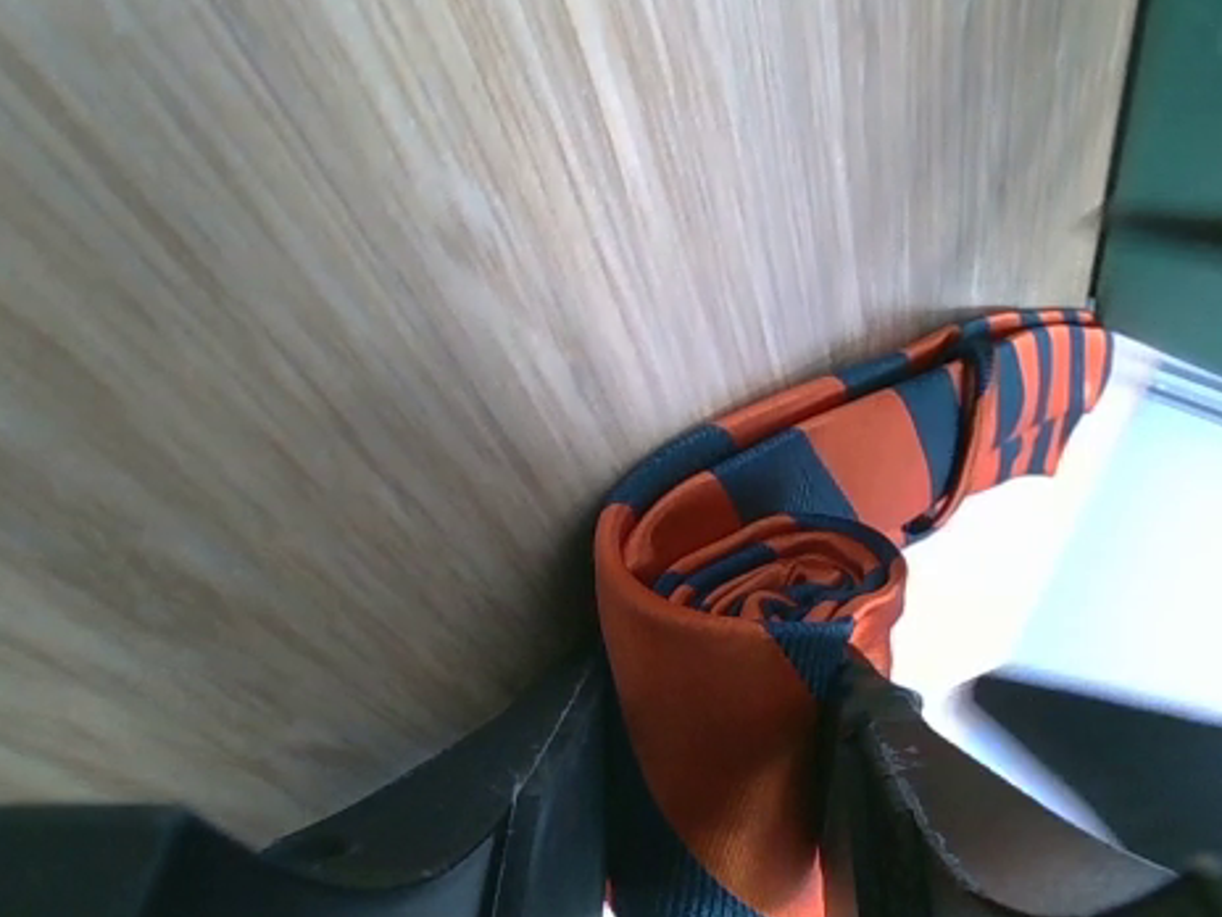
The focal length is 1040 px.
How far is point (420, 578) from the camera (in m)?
0.11
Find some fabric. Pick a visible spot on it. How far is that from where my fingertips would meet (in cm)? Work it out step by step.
Where the fingertips would meet: at (711, 656), depth ≈ 14.9 cm
Fabric: at (746, 546), depth ≈ 14.7 cm
Ahead = object depth − fingertip depth = 14.7 − 14.9 = -0.2 cm
Right of the fingertips ≈ 0.5 cm
Down from the fingertips ≈ -1.6 cm
Total distance = √(ahead² + right² + down²) = √((-0.2)² + 0.5² + (-1.6)²) = 1.7 cm
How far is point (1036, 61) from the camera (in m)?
0.21
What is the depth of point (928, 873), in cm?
7.1
